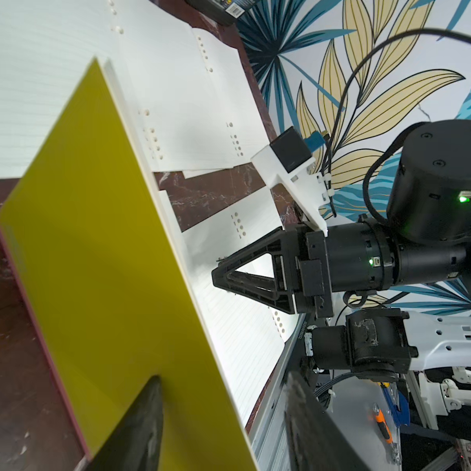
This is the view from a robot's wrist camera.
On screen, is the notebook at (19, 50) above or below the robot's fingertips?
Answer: Above
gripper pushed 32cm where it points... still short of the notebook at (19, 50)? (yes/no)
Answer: No
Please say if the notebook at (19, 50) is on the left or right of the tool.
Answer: left
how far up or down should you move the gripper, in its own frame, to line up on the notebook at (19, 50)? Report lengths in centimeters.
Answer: up 11.5
